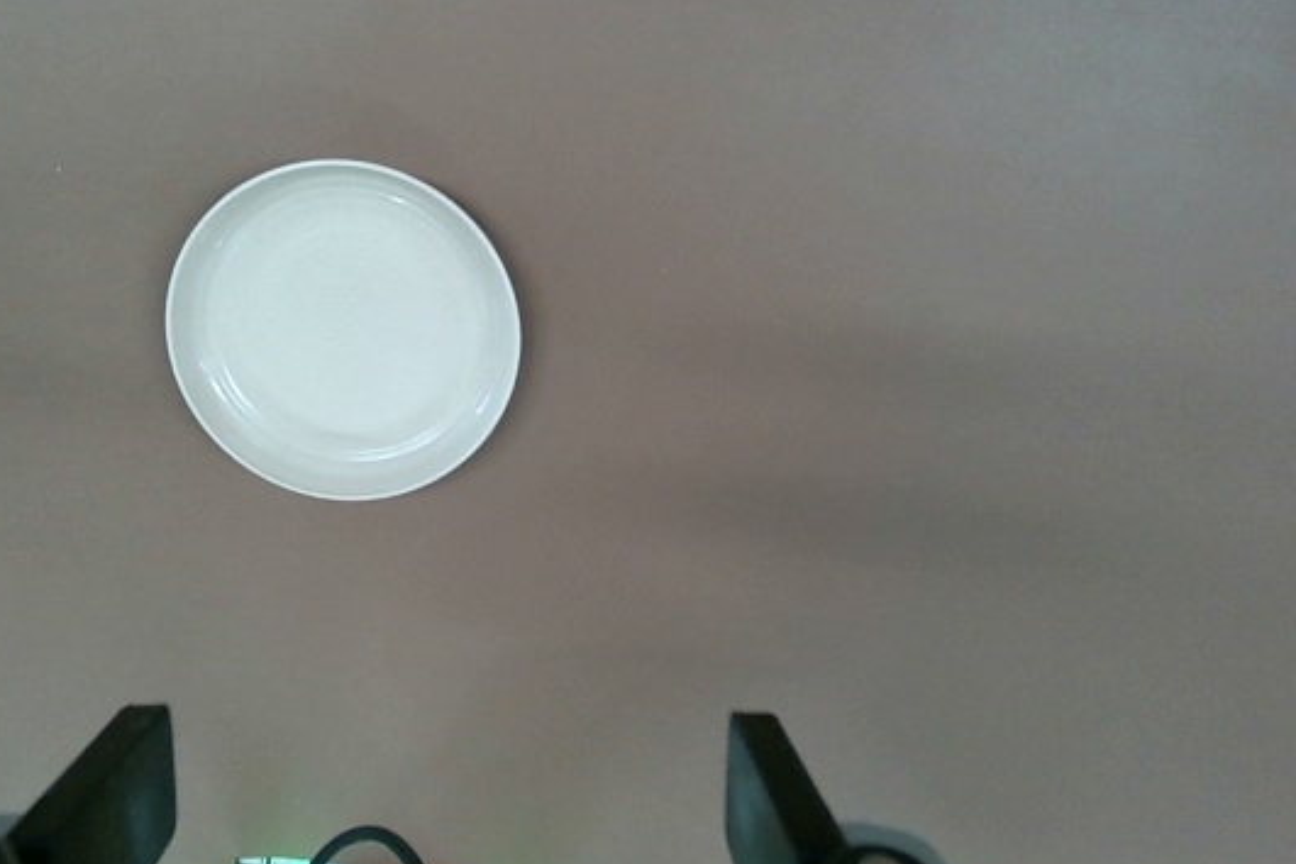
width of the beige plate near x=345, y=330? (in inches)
8.0 inches

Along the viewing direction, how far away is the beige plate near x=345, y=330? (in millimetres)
552 millimetres.

